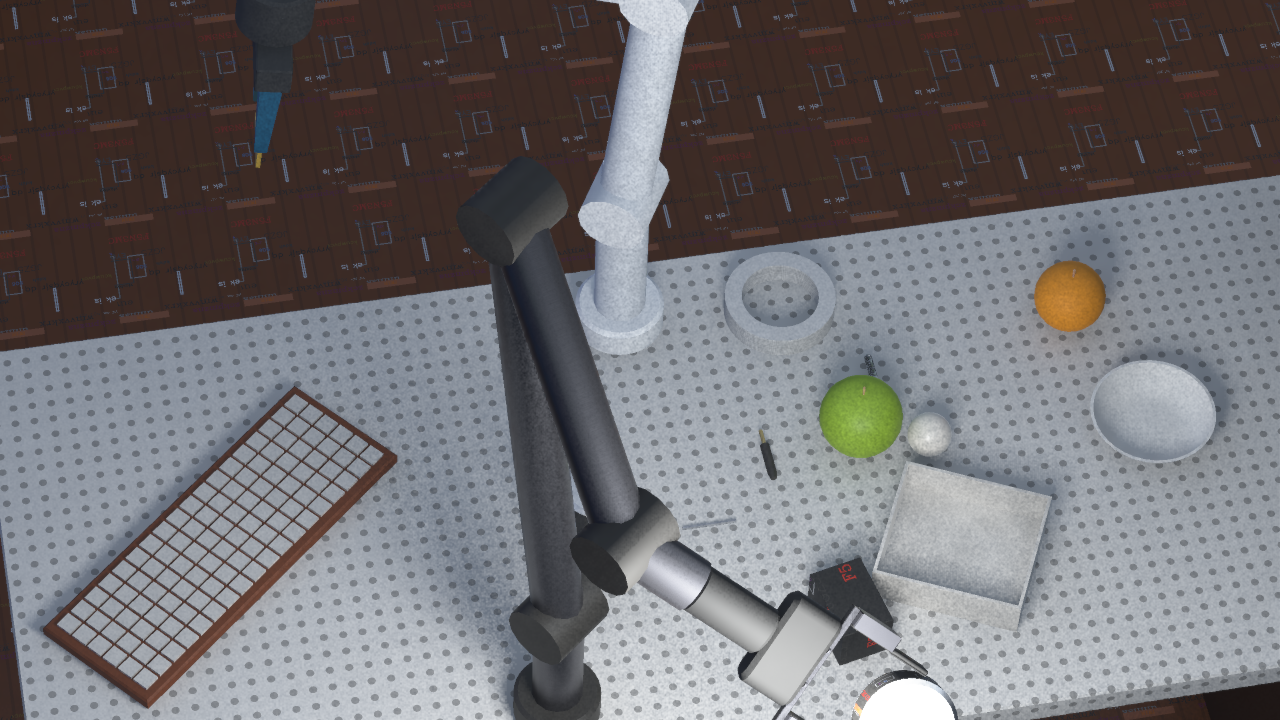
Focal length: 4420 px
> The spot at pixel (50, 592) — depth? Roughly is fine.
~4.2 meters.
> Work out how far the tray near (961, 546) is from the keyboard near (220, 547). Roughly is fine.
~0.7 meters.
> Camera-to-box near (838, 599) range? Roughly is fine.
~4.1 meters.
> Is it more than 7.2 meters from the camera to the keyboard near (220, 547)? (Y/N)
N.
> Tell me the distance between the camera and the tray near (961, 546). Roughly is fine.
~4.2 meters.
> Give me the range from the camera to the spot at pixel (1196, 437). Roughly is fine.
~4.3 meters.
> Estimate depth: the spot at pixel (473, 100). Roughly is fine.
~5.7 meters.
